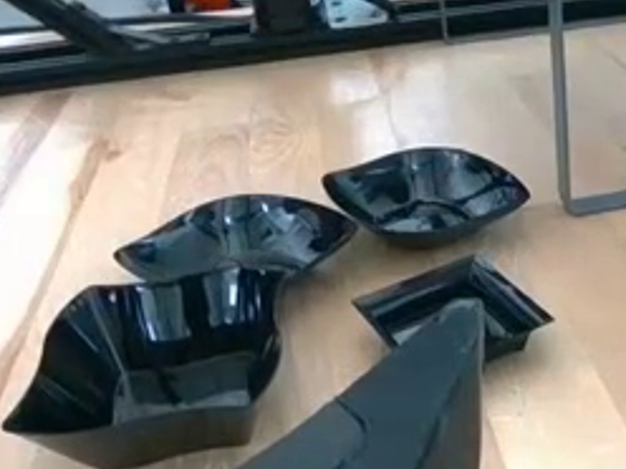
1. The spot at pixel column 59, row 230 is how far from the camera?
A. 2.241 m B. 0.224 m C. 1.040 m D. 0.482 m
D
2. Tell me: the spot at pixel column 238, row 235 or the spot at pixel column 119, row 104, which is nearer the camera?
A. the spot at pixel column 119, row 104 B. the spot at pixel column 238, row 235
B
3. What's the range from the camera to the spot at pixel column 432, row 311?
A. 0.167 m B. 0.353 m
B
